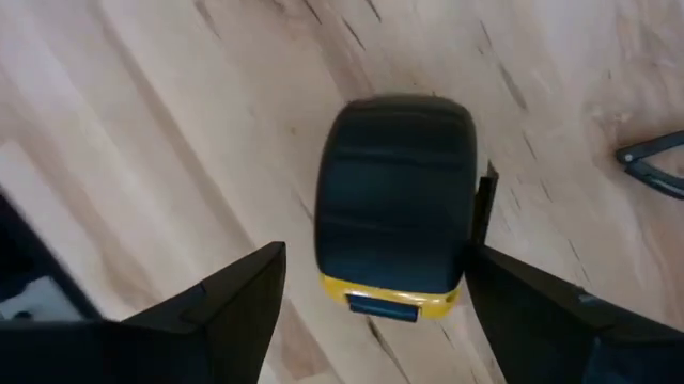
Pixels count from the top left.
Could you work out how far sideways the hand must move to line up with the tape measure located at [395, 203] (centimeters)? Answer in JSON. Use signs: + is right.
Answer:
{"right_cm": 0.4}
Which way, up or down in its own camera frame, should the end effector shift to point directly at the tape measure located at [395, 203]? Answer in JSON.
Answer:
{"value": "up"}
